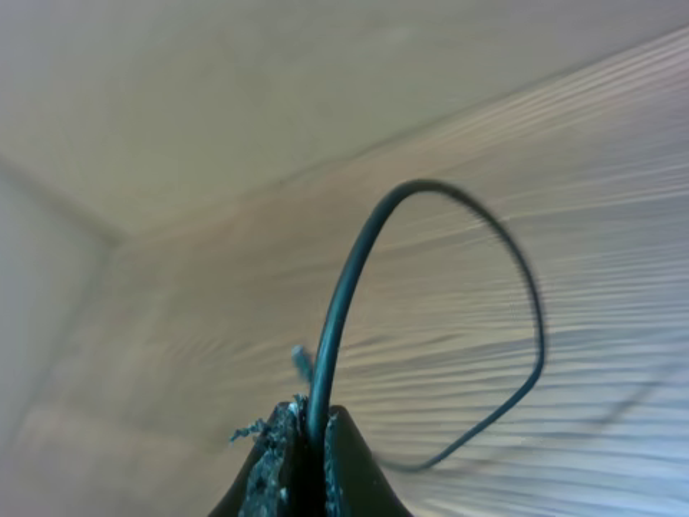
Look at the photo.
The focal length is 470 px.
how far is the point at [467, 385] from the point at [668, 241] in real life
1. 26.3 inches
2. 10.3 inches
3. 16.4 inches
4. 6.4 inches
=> 4. 6.4 inches
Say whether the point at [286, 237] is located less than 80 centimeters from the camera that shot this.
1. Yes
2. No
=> 1. Yes
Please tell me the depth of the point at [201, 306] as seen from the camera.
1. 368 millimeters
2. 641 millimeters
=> 2. 641 millimeters
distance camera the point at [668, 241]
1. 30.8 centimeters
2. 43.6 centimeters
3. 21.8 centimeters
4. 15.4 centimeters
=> 1. 30.8 centimeters
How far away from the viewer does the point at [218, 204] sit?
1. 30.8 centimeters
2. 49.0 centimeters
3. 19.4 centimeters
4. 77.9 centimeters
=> 4. 77.9 centimeters
